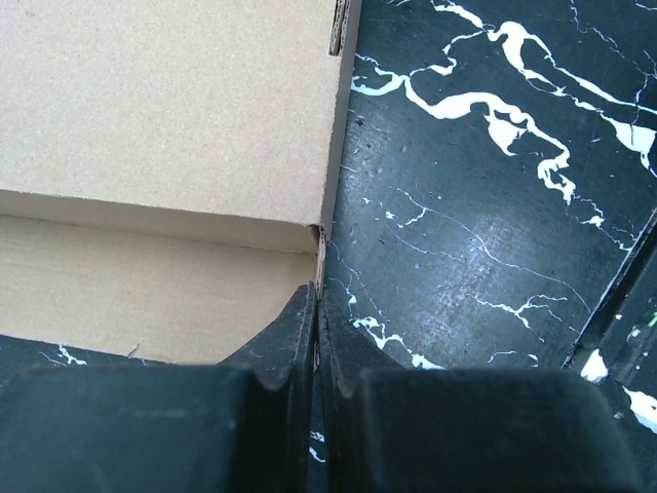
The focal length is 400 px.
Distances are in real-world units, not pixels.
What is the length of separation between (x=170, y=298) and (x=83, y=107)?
87 millimetres

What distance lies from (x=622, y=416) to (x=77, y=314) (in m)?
0.256

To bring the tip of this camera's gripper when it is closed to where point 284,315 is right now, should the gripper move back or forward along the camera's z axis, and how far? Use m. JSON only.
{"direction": "back", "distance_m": 0.036}

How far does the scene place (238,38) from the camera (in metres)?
0.141

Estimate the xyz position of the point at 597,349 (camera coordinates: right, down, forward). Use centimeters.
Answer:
(12.8, 4.7, 18.4)

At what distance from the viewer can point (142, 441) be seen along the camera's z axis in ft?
0.098

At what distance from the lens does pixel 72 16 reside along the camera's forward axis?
0.147m

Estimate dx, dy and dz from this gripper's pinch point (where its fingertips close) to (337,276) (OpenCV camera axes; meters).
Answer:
(0.010, -0.006, 0.045)

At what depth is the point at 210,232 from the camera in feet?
0.539

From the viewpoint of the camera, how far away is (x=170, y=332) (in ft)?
0.607

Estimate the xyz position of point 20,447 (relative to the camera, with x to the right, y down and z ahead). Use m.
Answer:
(-0.022, 0.015, 0.029)

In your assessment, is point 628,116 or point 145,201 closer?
point 145,201

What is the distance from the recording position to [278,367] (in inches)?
3.05

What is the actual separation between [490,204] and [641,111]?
8.6 cm

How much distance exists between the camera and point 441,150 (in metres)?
0.197

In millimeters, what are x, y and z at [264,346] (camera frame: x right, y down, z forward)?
(-13, 22, 90)

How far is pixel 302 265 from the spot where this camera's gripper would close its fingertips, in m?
0.037

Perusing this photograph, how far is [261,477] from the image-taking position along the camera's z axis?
1.98 inches

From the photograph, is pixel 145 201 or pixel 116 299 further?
pixel 116 299

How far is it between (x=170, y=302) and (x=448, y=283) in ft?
0.425

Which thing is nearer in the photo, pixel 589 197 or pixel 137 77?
pixel 137 77

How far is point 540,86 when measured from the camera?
0.647 ft

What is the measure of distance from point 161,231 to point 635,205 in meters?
0.219

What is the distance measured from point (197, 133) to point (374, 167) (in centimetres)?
9.2

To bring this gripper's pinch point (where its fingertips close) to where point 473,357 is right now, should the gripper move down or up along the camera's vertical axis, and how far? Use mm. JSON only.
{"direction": "down", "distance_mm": 31}
